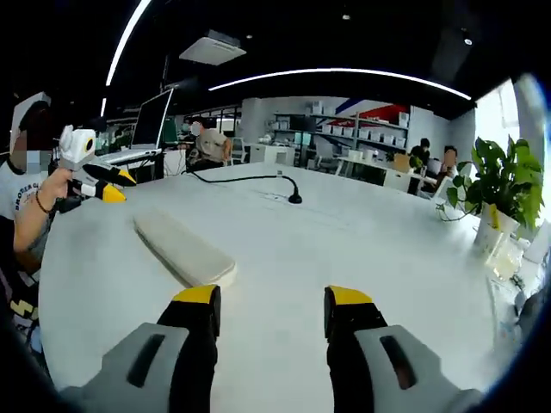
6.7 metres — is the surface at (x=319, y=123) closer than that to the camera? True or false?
True.
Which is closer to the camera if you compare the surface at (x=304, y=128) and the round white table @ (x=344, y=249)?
The round white table @ (x=344, y=249).
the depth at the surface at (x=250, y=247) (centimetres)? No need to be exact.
Approximately 27 centimetres.
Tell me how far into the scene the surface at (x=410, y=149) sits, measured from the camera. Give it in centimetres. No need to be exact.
Approximately 341 centimetres.
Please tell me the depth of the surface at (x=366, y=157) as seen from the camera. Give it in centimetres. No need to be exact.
Approximately 256 centimetres.
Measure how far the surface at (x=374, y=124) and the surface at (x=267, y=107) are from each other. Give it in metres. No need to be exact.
Approximately 3.32 metres.
